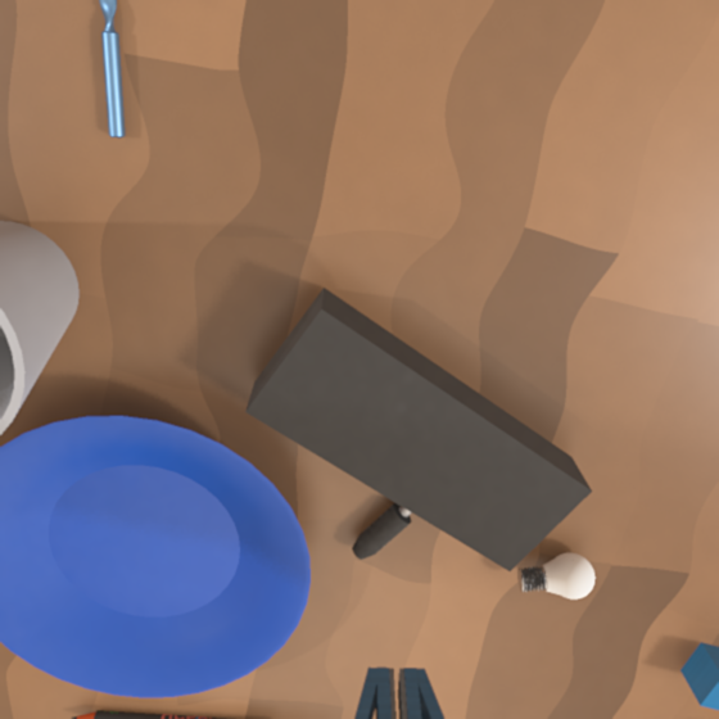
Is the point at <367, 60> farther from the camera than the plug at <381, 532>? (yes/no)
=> no
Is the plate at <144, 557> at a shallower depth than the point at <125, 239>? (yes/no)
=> no
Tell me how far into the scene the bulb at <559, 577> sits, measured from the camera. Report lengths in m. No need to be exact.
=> 0.31
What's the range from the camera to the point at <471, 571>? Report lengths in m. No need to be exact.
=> 0.33
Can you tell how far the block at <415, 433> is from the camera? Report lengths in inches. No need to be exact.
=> 11
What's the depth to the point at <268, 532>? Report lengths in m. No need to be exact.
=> 0.30
